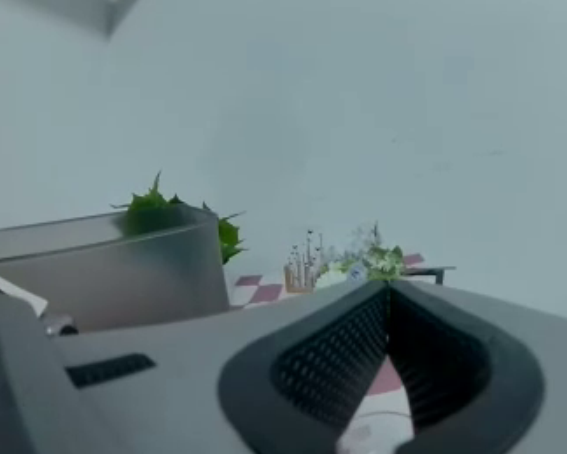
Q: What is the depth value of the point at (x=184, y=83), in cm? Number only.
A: 75.8
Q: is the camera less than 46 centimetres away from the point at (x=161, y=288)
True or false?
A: true
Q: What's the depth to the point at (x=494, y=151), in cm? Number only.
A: 49.9
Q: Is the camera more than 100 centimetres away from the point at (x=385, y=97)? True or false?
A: false
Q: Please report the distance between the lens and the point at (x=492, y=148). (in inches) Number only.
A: 19.6
